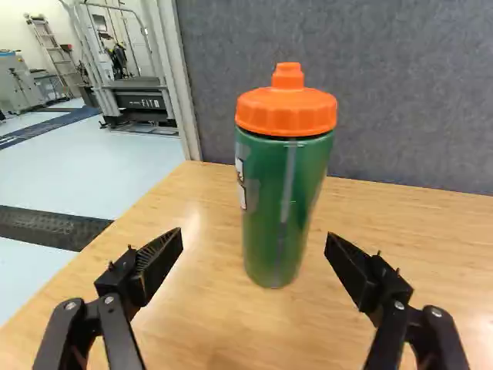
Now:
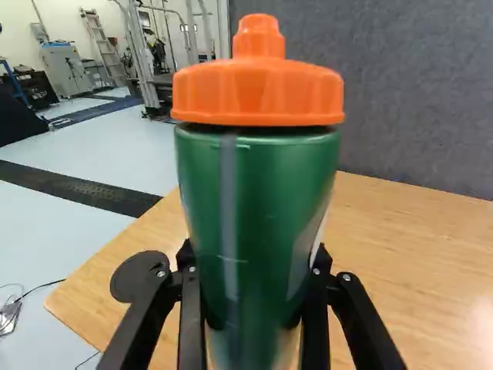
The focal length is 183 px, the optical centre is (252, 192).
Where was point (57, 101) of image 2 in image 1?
[3, 118]
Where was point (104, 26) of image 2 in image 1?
[55, 32]
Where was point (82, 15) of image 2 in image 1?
[28, 22]
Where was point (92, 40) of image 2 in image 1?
[41, 48]
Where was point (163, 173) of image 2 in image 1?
[125, 191]
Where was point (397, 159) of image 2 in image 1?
[440, 158]
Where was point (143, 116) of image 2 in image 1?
[101, 126]
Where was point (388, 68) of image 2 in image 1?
[434, 15]
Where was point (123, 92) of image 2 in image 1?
[81, 102]
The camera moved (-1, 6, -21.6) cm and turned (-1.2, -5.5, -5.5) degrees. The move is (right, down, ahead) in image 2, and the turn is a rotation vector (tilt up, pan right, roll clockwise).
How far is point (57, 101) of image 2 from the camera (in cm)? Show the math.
Same point in image 1: (3, 118)
Lens distortion: too large to triangulate
Estimated depth ≈ 383.4 cm
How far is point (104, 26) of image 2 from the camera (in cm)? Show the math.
Same point in image 1: (55, 32)
Lens distortion: too large to triangulate
Estimated depth ≈ 446.3 cm
